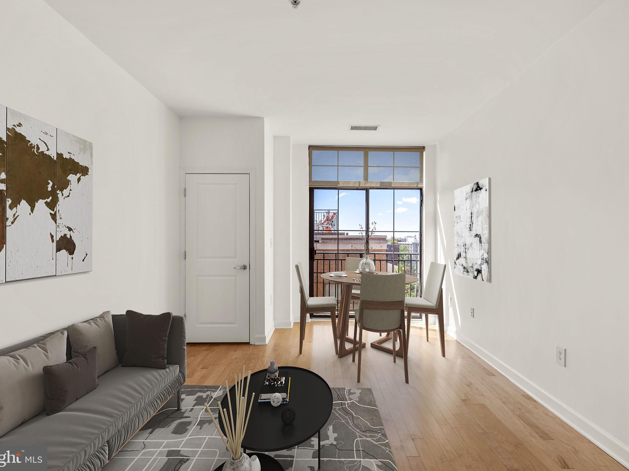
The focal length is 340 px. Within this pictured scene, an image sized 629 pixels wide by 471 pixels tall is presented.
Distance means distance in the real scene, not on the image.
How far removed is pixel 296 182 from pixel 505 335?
3.51 m

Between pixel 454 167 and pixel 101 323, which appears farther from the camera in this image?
pixel 454 167

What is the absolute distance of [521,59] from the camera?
270cm

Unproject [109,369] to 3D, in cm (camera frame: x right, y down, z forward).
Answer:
(-140, 92, 237)

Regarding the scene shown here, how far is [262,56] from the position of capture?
277cm

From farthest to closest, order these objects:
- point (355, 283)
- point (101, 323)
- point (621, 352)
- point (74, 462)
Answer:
1. point (355, 283)
2. point (101, 323)
3. point (621, 352)
4. point (74, 462)

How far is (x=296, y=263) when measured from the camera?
4962 mm

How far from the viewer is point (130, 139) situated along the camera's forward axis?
3.15m

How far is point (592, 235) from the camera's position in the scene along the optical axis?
219 cm

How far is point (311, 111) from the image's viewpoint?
13.0 ft

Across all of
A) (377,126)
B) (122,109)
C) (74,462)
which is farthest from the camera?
(377,126)

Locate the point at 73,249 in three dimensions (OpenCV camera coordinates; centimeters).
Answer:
(-168, 10, 242)

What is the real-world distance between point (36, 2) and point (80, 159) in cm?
94

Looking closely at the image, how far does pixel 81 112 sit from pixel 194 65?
3.15 feet

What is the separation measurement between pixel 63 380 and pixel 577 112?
11.6 ft

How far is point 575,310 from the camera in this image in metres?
2.35

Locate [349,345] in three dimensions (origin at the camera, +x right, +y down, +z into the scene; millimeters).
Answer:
(430, 1345, 4130)

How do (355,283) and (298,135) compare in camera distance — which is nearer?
(355,283)

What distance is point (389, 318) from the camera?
3223mm

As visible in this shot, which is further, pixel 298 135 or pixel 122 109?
pixel 298 135

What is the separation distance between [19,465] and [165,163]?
3029 mm

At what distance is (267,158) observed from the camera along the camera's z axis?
4606 millimetres

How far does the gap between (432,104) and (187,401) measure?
3.71 m
